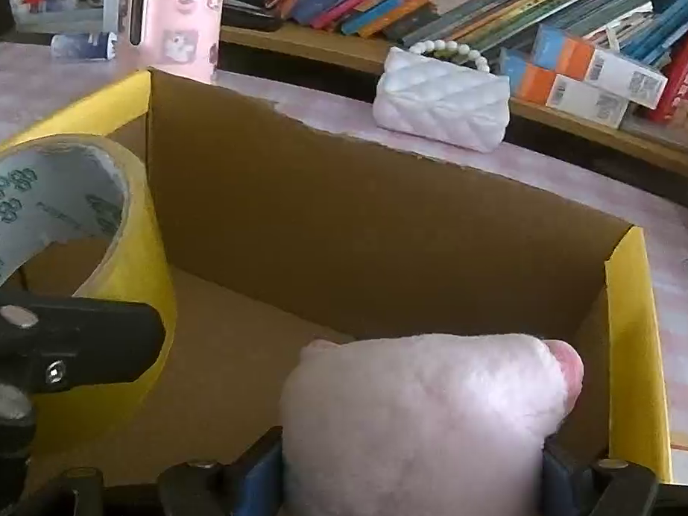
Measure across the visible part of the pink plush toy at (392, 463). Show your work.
True size: about 5.4 cm
Edges: (284, 465), (541, 462)
Size in pixels = sqrt((541 - 284)^2 + (465 - 462)^2) = 257 px
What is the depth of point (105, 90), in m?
0.213
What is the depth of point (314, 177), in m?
0.245
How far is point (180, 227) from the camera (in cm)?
28.6
